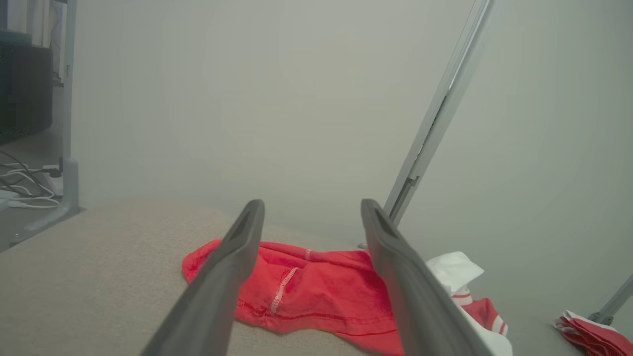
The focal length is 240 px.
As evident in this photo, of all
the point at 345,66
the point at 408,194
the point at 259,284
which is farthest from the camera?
the point at 408,194

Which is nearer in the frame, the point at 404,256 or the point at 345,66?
the point at 404,256

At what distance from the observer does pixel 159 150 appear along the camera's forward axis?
685 millimetres

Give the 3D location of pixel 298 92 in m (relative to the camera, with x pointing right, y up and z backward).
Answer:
(-0.048, 0.257, -0.642)

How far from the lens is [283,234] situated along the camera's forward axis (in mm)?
458

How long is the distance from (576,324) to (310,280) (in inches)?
19.00

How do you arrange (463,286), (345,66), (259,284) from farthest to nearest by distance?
(345,66) → (463,286) → (259,284)

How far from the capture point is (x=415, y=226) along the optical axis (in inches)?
31.16

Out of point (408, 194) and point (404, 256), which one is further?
point (408, 194)

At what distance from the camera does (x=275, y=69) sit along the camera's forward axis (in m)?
0.620

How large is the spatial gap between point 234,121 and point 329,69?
288 mm

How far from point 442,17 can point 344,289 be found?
2.252ft

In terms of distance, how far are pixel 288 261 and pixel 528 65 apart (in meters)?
0.818

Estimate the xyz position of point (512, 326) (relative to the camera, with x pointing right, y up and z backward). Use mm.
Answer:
(323, -228, -387)

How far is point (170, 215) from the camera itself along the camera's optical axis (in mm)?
401

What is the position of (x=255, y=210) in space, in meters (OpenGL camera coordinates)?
(-0.024, -0.008, -0.096)

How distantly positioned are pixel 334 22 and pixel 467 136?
0.484 m

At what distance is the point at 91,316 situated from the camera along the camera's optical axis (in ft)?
0.692

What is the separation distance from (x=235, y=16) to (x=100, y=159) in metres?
0.563

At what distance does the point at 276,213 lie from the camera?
756 millimetres

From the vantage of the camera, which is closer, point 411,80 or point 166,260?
point 166,260

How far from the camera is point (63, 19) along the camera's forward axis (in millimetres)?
550

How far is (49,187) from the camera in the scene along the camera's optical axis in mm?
903
